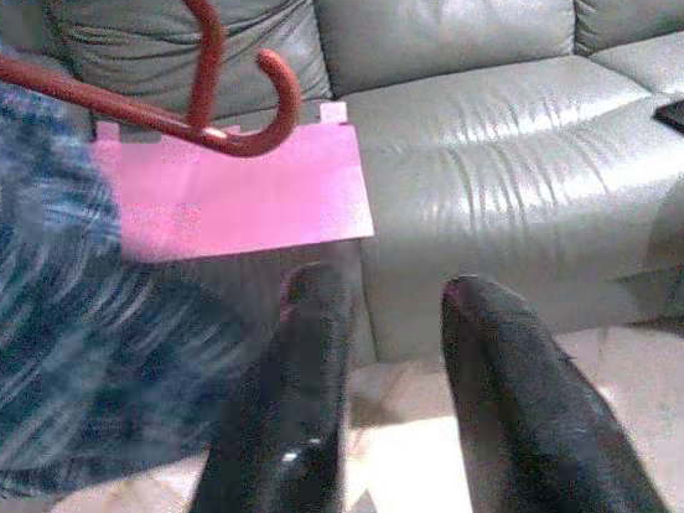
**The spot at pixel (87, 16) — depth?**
The depth of the spot at pixel (87, 16) is 0.923 meters.

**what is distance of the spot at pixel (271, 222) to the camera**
The camera is separated from the spot at pixel (271, 222) by 0.680 meters.

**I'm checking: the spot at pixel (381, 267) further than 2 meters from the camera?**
no

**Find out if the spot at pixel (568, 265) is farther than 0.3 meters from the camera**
yes

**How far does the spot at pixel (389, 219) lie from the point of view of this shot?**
Measured from the camera, the spot at pixel (389, 219) is 0.675 meters away.

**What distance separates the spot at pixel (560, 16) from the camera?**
Seen from the camera, the spot at pixel (560, 16) lies at a depth of 1.013 meters.

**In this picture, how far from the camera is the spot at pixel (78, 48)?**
Looking through the camera, the spot at pixel (78, 48) is about 0.945 meters away.

